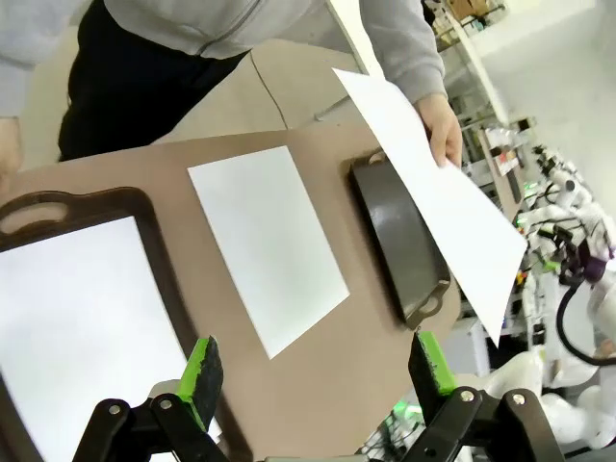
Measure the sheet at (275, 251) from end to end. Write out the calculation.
True span ≈ 29.5 cm
Edge pixels: (236, 157), (308, 328)
Apparent span = √((308 - 236)² + (328 - 157)²) = 186 px
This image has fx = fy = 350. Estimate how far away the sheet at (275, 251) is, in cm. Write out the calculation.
Distance from the camera = focal length × true span / apparent span = 350 × 29.5 / 186 = 55.5 cm
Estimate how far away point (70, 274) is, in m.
0.32
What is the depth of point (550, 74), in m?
3.80
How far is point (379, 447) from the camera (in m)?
0.79
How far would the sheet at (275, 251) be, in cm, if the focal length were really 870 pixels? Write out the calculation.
Distance from the camera = focal length × true span / apparent span = 870 × 29.5 / 186 = 138.0 cm
